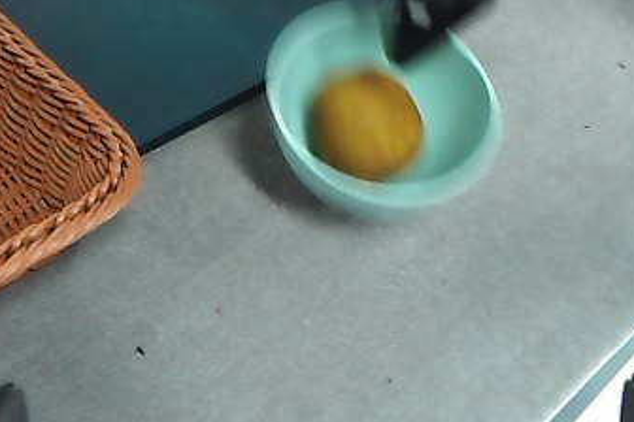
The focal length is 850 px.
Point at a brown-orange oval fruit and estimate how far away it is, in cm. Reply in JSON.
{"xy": [367, 123], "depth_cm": 45.7}
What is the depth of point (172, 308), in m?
0.43
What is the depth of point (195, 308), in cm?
42.8
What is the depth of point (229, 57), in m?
0.54
